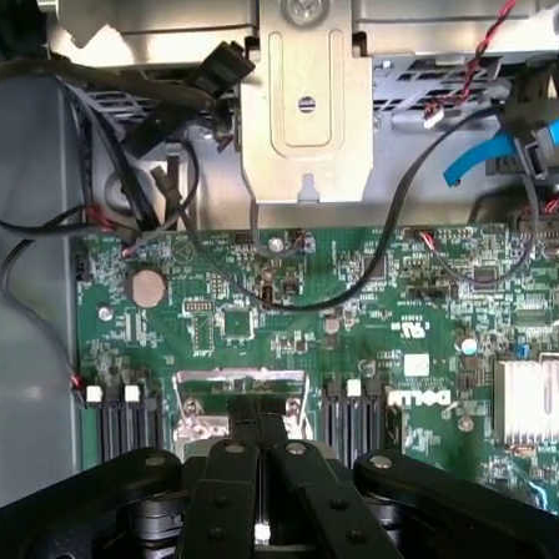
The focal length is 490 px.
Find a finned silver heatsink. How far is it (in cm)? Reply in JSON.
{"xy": [542, 401], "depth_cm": 25.1}
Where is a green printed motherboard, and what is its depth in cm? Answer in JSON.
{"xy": [230, 323], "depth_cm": 26.9}
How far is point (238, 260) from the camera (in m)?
0.267
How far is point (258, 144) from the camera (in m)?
0.182
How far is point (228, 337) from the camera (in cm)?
27.0
